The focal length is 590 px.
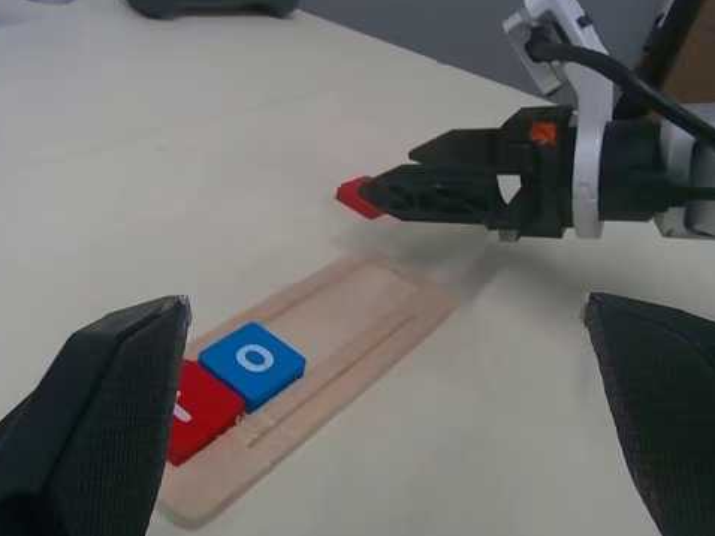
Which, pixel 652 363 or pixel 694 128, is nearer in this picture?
pixel 652 363

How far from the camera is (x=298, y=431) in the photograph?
19.7cm

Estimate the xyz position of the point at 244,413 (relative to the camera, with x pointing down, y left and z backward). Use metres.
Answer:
(0.049, 0.037, -0.193)

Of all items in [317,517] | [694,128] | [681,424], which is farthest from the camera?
[694,128]

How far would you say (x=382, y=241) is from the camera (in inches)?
12.46

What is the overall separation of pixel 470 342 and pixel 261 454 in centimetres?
11.3

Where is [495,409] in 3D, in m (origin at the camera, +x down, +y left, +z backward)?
(0.055, -0.054, -0.229)

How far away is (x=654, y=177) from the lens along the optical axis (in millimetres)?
240

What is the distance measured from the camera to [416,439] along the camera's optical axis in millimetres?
210

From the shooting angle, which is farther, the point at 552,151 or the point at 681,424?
the point at 552,151

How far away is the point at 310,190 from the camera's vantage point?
348 millimetres

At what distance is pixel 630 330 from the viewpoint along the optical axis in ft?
0.295

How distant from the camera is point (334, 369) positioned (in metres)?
0.224

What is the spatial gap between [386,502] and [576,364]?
0.117 meters

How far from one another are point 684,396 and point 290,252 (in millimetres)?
231

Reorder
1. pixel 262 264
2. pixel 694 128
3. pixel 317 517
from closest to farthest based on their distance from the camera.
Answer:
pixel 317 517 → pixel 694 128 → pixel 262 264

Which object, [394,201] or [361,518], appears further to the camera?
[394,201]

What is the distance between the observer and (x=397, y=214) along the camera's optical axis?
0.965 feet

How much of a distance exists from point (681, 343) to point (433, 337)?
0.600 feet

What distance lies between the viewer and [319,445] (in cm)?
19.9

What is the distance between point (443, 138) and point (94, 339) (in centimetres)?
27.8

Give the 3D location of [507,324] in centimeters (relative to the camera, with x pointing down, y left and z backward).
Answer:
(2.6, -7.0, -27.5)

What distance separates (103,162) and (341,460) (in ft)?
0.769
